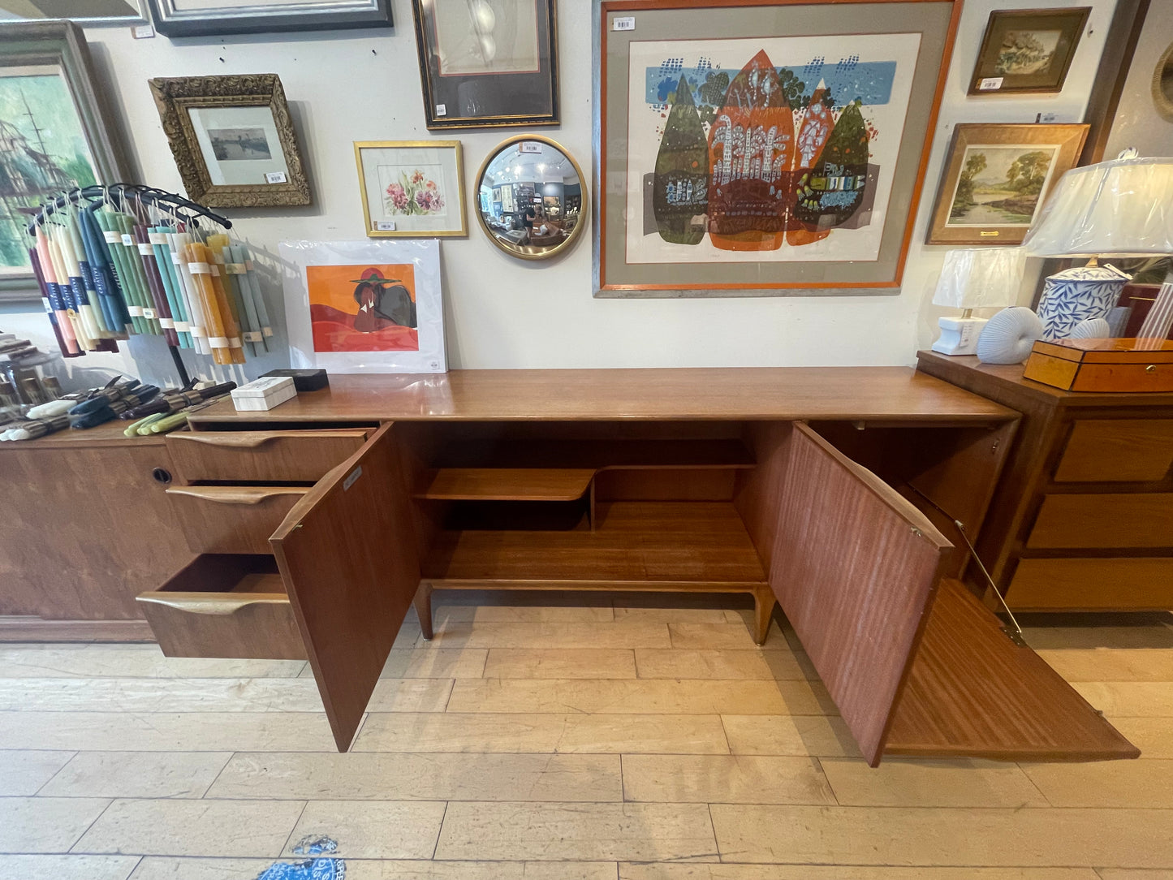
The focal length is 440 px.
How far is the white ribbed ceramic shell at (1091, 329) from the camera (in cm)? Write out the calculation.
Edge pixels: (1069, 332), (1110, 331)
Actual span ≈ 10.5 cm
Apparent span = √((1110 − 1069)² + (332 − 331)²) = 41 px
Distance from the camera = focal length × actual span / apparent span = 440 × 10.5 / 41 = 112.7 cm
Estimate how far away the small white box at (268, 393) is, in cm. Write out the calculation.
Edge pixels: (234, 406), (293, 381)
Actual span ≈ 16.3 cm
Apparent span = √((293 − 234)² + (406 − 381)²) = 64 px
Distance from the camera = focal length × actual span / apparent span = 440 × 16.3 / 64 = 112.1 cm
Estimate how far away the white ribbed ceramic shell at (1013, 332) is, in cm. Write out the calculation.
Edge pixels: (979, 335), (1042, 335)
Actual span ≈ 16.8 cm
Apparent span = 1042 − 979 = 63 px
Distance from the camera = focal length × actual span / apparent span = 440 × 16.8 / 63 = 117.3 cm
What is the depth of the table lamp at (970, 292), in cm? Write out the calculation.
Edge pixels: (972, 248), (972, 354)
Actual span ≈ 29.7 cm
Apparent span = 354 − 248 = 106 px
Distance from the camera = focal length × actual span / apparent span = 440 × 29.7 / 106 = 123.3 cm
